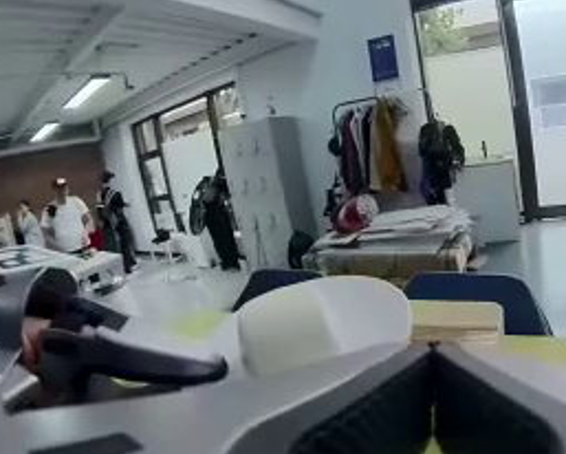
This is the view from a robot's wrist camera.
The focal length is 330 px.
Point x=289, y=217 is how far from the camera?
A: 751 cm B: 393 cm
B
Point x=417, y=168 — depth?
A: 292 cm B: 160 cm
A
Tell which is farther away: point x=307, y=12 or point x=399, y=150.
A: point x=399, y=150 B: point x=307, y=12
B
